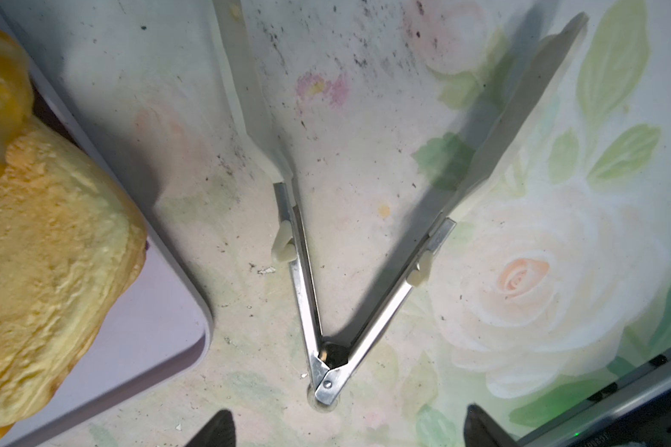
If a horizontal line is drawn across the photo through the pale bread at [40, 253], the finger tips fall below it.
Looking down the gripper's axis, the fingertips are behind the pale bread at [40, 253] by 0.06 m.
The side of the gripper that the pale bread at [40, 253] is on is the left.
